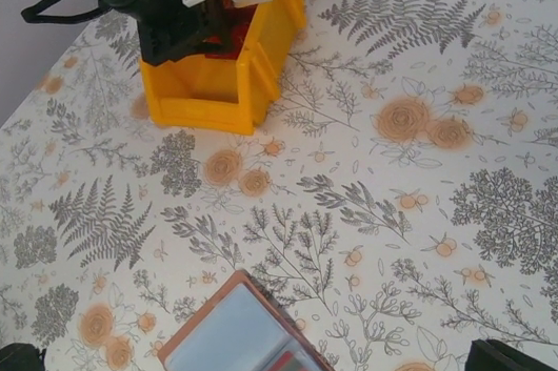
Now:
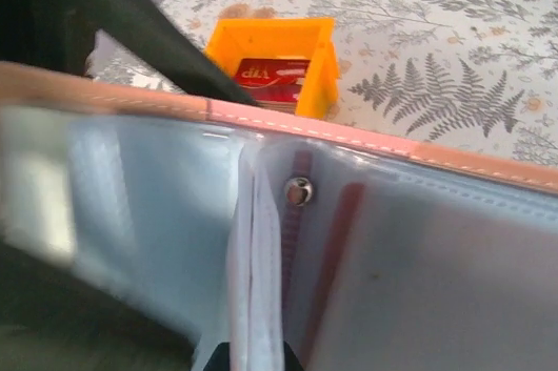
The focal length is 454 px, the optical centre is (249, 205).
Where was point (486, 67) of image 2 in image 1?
out of view
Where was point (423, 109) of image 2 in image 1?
[385, 30]
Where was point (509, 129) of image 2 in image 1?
[464, 44]
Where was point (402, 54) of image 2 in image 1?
out of view
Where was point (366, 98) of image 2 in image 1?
[334, 22]
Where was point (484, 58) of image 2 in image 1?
out of view
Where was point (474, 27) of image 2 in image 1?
out of view
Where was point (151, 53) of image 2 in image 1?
moved
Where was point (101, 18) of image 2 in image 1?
moved
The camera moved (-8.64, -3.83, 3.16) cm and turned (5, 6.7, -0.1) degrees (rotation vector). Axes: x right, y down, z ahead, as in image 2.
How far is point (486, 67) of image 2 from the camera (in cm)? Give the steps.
In image 1: out of view, so can't triangulate
Estimated depth ≈ 43.0 cm
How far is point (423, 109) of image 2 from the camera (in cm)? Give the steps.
In image 1: (385, 30)
Lens distortion: small
With the camera's turn undone = (385, 30) rotated by (-5, -6.7, 0.1) degrees = (326, 78)
Disparity in x = 326 − 423 = -97 px
Pixels from centre = 326 − 249 = 77 px
Depth = (focal length × move right − pixels from centre × move ahead) ÷ disparity = (454 × (-8.64) − 77 × 3.16) ÷ (-97) = (-3922.56 − 243.32) ÷ (-97) = -4165.88 ÷ (-97) = 42.9 cm
